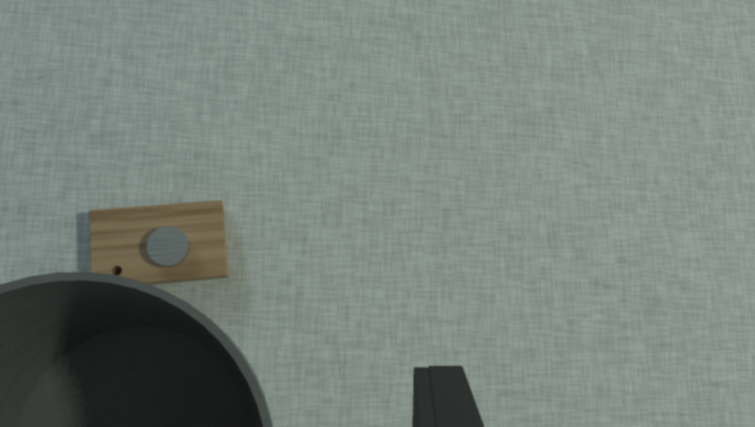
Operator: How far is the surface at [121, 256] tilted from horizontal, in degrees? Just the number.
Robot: 0
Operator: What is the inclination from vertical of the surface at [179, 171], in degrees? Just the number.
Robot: 90
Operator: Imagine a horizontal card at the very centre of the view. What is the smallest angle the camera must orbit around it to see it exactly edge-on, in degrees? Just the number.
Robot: 75
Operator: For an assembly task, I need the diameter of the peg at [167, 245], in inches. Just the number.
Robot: 0.8
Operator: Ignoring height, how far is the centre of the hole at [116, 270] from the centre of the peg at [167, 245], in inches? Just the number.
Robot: 1.1
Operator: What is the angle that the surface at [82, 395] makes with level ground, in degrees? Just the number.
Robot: 0
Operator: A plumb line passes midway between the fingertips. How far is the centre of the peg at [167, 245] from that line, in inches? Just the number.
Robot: 2.9
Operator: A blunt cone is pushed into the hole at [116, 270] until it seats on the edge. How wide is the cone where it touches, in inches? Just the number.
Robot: 0.2
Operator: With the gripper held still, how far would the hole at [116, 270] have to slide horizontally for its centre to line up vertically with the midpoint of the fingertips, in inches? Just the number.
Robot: 3.3
